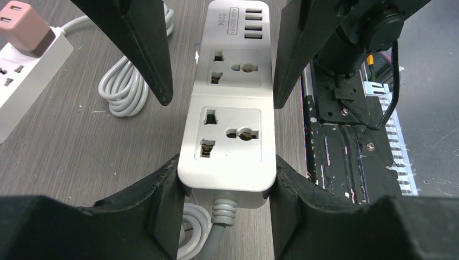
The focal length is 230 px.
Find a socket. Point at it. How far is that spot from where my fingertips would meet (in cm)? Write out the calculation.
Where the fingertips would meet: pixel (225, 159), depth: about 14.9 cm
Socket: pixel (227, 160), depth: about 11.4 cm
Ahead = object depth - fingertip depth = 11.4 - 14.9 = -3.5 cm
Right of the fingertips: about 0.1 cm
Down from the fingertips: about -0.4 cm
Straight-line distance = sqrt(ahead^2 + right^2 + down^2) = sqrt((-3.5)^2 + 0.1^2 + (-0.4)^2) = 3.5 cm
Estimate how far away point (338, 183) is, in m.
0.282
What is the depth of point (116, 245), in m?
0.059
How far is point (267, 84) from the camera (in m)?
0.140
